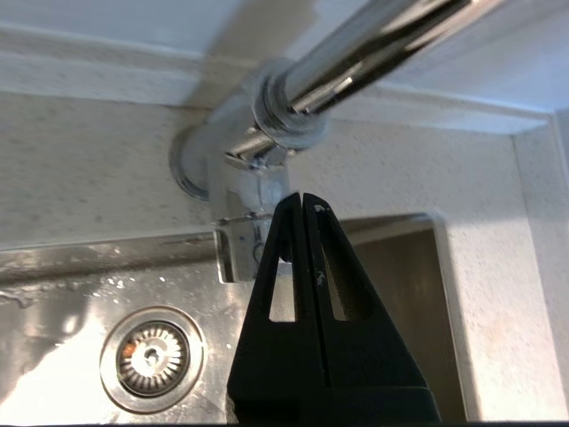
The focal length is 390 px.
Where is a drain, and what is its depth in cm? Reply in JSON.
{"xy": [150, 362], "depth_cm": 43.5}
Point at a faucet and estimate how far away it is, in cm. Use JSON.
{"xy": [267, 123], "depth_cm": 14.6}
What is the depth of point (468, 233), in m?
0.396
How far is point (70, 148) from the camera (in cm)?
22.8
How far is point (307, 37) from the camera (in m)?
0.221
